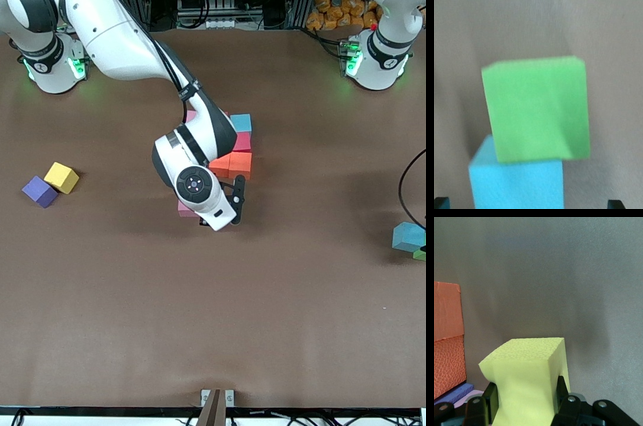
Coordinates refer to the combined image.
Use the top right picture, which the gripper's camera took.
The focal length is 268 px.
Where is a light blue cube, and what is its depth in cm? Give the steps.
Pixel: (520, 196)
Endpoints: (472, 192), (563, 185)
Apparent span = √((563 − 472)² + (192 − 185)²) = 91 px
Real span ≈ 5.8 cm
Depth = focal length × real span ÷ apparent span = 268 × 5.8 ÷ 91 = 17.1 cm
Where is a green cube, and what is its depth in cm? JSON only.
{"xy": [536, 110], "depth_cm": 16.1}
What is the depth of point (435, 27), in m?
0.20
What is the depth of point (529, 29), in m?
0.21
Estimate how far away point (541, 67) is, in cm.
15.6
